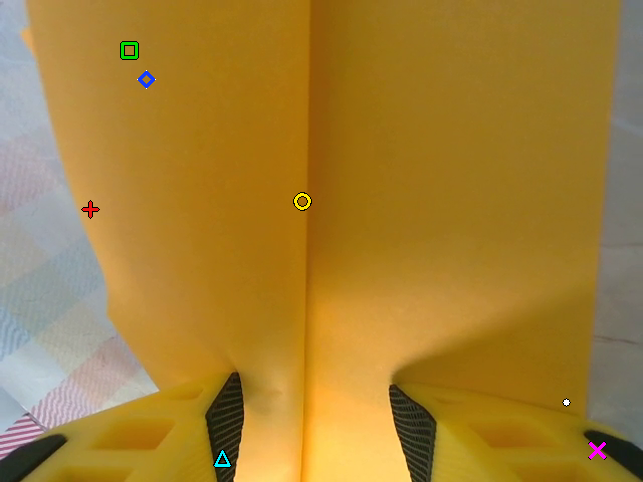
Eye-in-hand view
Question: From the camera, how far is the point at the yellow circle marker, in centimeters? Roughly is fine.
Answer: approx. 7 cm

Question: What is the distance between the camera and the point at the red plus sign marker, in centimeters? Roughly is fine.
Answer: approx. 9 cm

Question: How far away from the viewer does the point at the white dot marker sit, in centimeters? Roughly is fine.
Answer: approx. 7 cm

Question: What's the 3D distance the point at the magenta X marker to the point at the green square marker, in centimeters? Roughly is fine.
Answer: approx. 10 cm

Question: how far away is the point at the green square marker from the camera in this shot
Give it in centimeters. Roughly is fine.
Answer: approx. 7 cm

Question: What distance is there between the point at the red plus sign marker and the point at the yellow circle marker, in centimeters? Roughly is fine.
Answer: approx. 5 cm

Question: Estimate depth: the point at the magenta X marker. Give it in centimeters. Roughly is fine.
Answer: approx. 6 cm

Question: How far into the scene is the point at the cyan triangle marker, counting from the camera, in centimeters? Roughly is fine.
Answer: approx. 8 cm

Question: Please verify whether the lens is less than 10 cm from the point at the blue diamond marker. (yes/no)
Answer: yes

